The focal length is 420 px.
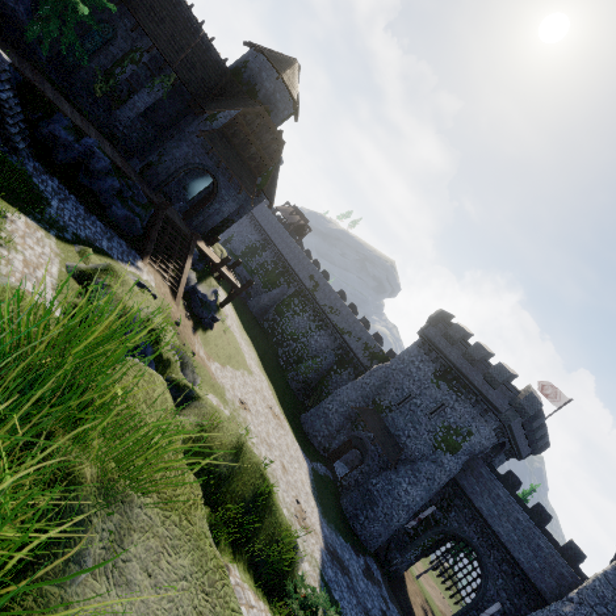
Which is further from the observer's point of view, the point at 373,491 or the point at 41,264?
the point at 373,491

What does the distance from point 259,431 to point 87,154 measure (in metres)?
19.1

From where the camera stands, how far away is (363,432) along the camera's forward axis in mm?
37894

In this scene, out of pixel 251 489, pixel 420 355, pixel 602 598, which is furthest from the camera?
pixel 420 355

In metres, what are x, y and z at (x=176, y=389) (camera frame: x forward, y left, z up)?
(12.70, 3.96, -2.39)

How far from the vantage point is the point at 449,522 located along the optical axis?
34.5m

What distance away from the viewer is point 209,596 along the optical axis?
254cm

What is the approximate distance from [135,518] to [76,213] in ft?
65.2

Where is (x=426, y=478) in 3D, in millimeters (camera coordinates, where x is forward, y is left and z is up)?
(33598, -9012, -12939)

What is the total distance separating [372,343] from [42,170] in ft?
112

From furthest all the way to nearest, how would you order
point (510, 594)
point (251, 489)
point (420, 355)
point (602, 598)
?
1. point (420, 355)
2. point (510, 594)
3. point (602, 598)
4. point (251, 489)

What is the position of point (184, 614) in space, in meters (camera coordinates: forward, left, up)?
(2.34, 0.66, -1.62)

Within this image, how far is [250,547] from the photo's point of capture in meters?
12.2

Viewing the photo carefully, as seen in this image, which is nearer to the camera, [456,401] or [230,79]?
[230,79]

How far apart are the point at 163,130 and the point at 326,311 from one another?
28.6 metres

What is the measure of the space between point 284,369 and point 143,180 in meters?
28.9

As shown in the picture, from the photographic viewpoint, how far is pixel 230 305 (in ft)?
150

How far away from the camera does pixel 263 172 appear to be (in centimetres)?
2937

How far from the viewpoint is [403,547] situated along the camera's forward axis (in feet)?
115

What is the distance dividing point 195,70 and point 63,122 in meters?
10.4

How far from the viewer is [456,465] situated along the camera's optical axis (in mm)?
33654

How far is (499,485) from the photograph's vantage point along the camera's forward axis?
111 ft

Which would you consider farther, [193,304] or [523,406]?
[523,406]
